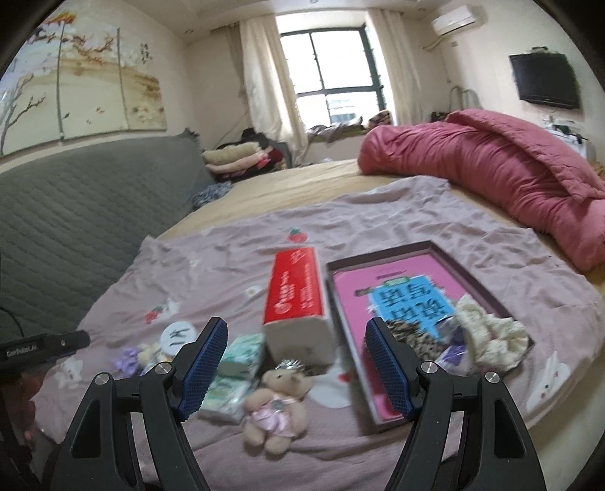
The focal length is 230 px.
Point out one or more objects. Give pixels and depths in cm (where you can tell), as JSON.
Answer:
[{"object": "framed tray", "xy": [469, 279], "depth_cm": 30.8}, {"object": "pink quilt", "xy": [491, 158]}, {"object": "mauve strawberry-print blanket", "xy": [378, 222], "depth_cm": 61.3}, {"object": "red tissue box", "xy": [299, 291], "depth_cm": 28.9}, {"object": "bed", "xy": [302, 181]}]

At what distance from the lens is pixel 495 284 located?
0.293 metres

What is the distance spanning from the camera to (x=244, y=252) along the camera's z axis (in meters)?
0.610

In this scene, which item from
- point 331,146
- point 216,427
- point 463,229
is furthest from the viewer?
point 331,146

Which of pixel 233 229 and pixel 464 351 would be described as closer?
pixel 464 351

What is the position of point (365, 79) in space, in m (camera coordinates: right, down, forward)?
(1.084, -2.906, 2.844)

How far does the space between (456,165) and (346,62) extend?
134.79 inches

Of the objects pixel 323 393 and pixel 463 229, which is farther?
pixel 463 229

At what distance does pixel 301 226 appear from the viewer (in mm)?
671

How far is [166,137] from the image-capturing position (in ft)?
4.615

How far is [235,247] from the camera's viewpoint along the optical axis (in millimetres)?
649

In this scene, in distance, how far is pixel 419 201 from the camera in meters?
0.644

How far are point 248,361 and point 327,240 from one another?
38.5 cm

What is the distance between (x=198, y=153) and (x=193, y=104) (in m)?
1.122

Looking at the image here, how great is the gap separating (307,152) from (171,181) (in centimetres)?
201.1

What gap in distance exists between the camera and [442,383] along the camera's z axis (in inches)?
2.40

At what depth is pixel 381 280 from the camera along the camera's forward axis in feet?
1.290

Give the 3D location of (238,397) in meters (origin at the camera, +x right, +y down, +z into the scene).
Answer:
(-0.070, 0.161, 0.229)
